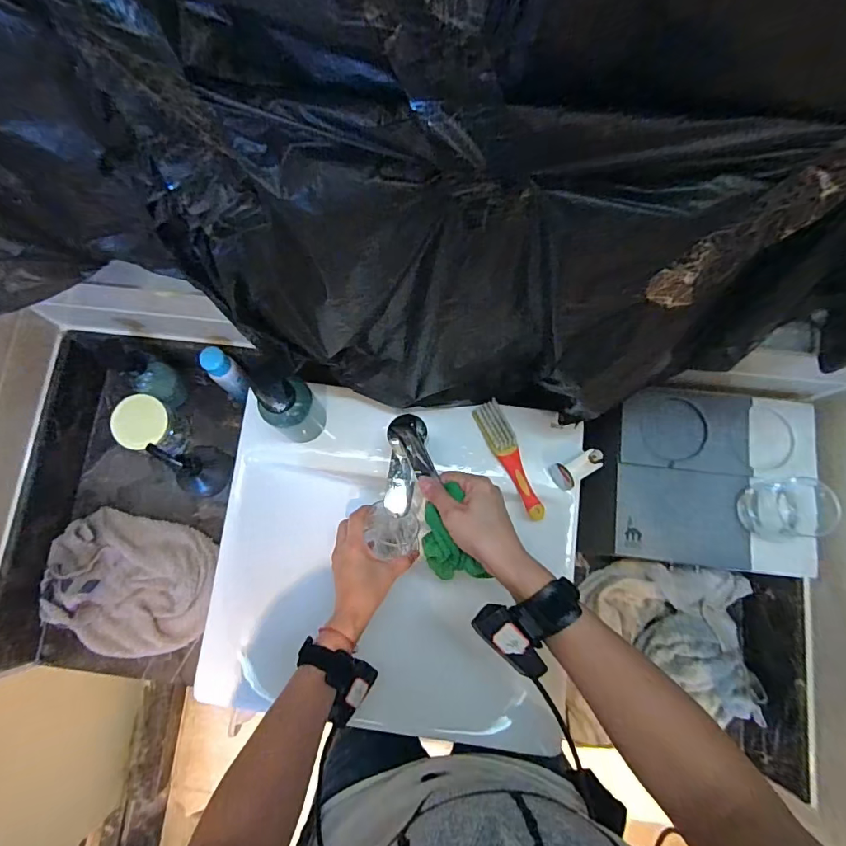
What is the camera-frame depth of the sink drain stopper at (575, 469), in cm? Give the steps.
Edges: (551, 479), (603, 456)
Real span parallel to the image plane: about 7.4 cm
Span in the image = sqrt((603 - 551)^2 + (479 - 456)^2) = 57 px
Focal length: about 460 px
Depth = focal length * real span / span in the image = 460 * 7.4 / 57 = 59.7 cm
